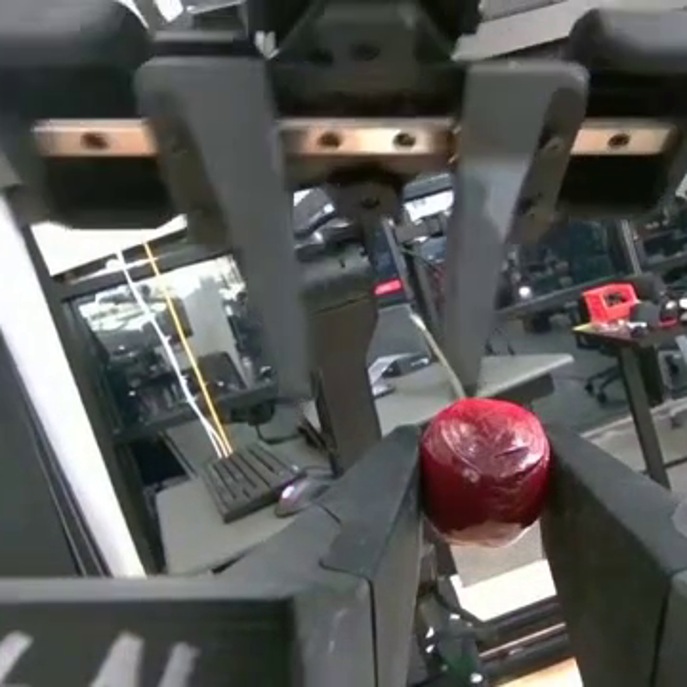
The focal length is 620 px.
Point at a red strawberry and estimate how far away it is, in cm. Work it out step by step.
Location: (485, 468)
Edge pixels: (484, 399), (484, 544)
Size in pixels = 544 - 399 = 145 px
True size ≈ 2.2 cm
Distance = focal length * true size / size in pixels = 620 * 2.2 / 145 = 9.4 cm
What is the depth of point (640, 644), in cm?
6.5
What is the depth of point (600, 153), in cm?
17.7
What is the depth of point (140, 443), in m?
3.539
